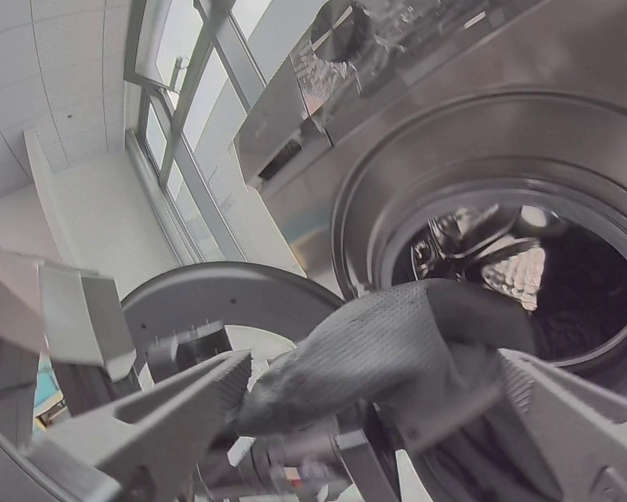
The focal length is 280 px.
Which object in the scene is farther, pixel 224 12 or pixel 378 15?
pixel 224 12

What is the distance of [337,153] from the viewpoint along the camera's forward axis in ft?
0.918

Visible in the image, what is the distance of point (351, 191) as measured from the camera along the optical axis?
30.2 centimetres

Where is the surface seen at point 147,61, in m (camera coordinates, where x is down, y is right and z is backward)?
(-1.691, -1.671, -2.170)

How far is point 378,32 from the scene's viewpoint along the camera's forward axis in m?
0.172

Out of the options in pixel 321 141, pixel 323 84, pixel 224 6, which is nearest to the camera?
pixel 323 84

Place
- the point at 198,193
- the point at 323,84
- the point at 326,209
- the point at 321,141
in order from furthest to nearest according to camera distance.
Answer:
the point at 198,193 → the point at 326,209 → the point at 321,141 → the point at 323,84

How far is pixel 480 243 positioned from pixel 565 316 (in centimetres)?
22.0

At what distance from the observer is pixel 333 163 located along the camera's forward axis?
292mm

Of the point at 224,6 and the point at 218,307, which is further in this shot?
the point at 224,6

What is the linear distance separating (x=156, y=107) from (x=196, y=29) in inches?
48.21

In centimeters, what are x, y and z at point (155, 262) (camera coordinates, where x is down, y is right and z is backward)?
(19.0, -200.9, -345.8)

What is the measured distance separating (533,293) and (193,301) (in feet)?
2.008

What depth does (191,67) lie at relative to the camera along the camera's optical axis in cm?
179.9

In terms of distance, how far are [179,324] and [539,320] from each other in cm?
57.8

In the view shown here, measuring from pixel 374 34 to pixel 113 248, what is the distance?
13.054 feet

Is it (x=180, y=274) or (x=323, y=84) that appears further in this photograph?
(x=180, y=274)

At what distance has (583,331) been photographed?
1.023 ft

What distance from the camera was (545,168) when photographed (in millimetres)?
151

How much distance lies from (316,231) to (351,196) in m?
0.094

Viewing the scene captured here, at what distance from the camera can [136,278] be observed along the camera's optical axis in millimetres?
3301

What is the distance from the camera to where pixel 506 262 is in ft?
1.623

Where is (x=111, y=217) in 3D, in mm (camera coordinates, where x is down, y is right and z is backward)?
(-340, -2611, -3298)
